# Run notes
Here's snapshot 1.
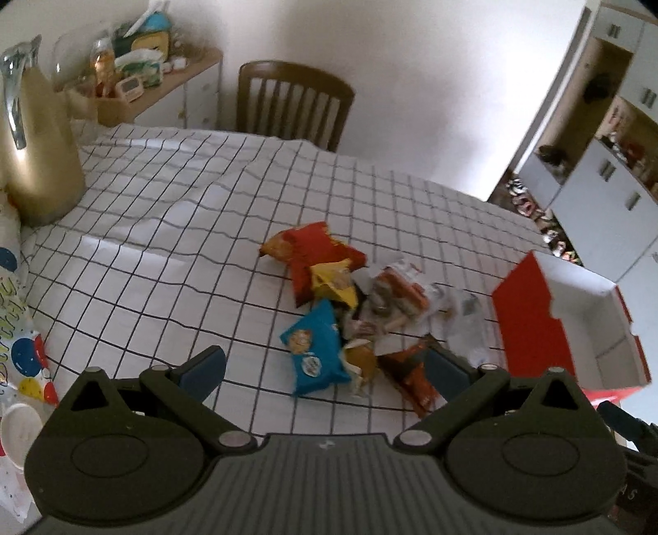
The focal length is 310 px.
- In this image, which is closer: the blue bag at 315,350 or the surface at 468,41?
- The blue bag at 315,350.
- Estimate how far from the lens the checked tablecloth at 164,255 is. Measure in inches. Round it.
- Around 13 inches.
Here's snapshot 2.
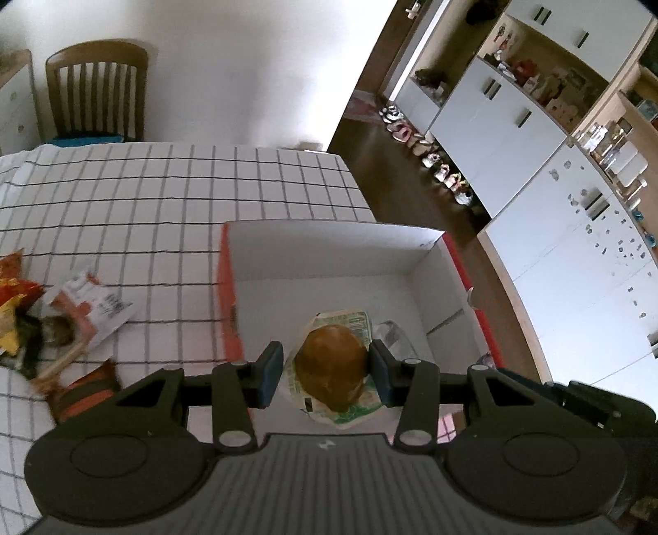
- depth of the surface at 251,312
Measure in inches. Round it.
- Around 13 inches.
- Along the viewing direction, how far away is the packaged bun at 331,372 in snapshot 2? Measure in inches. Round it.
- Around 5 inches.
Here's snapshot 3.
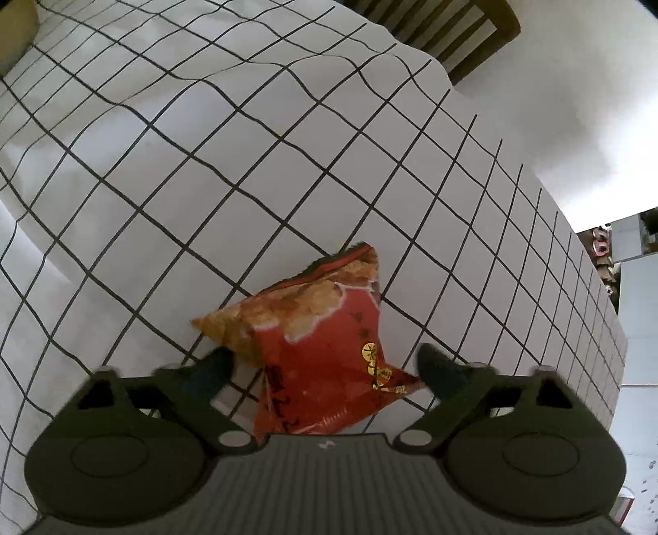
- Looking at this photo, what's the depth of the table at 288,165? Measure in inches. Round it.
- Around 7 inches.
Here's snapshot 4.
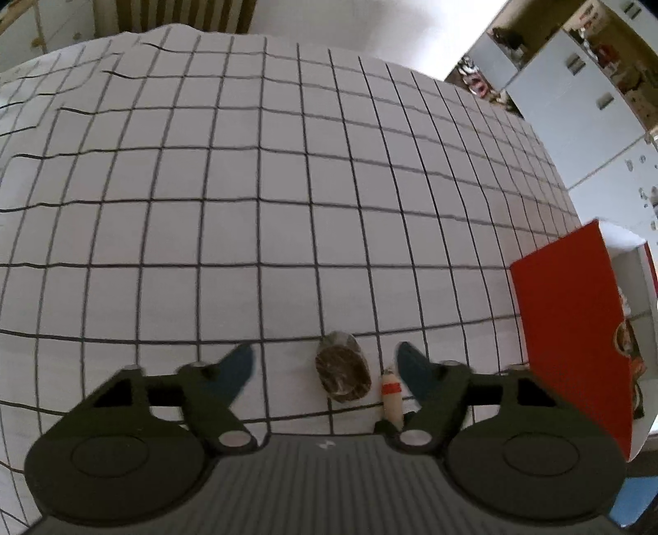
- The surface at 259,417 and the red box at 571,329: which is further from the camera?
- The red box at 571,329.
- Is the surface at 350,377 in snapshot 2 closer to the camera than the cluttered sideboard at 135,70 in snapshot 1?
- Yes.
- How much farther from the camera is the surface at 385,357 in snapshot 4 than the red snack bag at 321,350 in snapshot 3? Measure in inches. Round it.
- 3 inches.
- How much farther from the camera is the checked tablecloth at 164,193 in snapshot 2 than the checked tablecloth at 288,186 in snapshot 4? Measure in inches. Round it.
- 7 inches.
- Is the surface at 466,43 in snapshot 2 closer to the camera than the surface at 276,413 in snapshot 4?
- No.
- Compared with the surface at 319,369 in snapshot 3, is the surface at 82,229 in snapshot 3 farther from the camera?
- Yes.
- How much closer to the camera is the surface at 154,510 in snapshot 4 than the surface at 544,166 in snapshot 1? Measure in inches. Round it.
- 82 inches.
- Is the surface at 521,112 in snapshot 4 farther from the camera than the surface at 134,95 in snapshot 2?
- Yes.
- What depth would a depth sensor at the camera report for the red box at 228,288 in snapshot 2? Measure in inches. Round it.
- Around 10 inches.
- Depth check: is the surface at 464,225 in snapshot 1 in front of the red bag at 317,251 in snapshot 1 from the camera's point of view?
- No.
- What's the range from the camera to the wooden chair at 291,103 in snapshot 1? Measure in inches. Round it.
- Around 40 inches.
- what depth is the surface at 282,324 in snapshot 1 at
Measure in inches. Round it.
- Around 13 inches.
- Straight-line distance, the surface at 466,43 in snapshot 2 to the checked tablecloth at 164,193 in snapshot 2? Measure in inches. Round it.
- Around 113 inches.
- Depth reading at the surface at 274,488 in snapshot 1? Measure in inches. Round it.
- Around 2 inches.
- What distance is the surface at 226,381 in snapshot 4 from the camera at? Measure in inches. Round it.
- Around 4 inches.
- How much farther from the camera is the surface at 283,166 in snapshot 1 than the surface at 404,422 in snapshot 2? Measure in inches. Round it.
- 17 inches.
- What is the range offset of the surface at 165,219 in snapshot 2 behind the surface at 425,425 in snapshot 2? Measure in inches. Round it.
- Around 12 inches.
